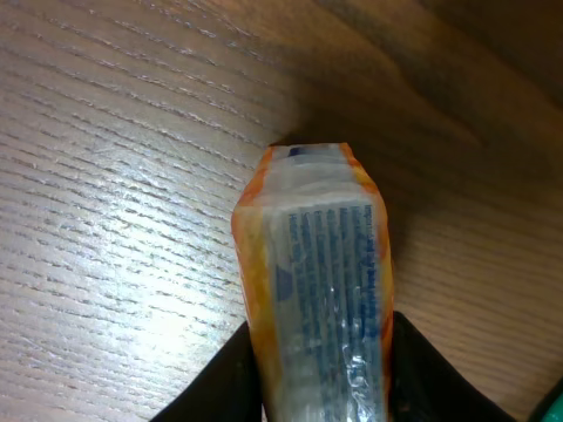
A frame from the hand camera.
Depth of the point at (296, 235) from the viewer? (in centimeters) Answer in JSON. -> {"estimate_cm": 6.7}
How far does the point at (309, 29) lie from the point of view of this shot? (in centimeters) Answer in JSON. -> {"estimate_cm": 10.0}
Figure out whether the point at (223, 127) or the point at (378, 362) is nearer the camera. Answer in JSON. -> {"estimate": "point at (378, 362)"}
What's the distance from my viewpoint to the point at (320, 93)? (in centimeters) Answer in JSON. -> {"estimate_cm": 10.6}
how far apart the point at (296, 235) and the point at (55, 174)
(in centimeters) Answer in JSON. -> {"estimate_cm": 8.2}
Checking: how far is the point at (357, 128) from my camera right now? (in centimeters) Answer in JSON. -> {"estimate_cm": 10.9}
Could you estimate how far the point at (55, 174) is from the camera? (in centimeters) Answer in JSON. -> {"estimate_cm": 11.3}
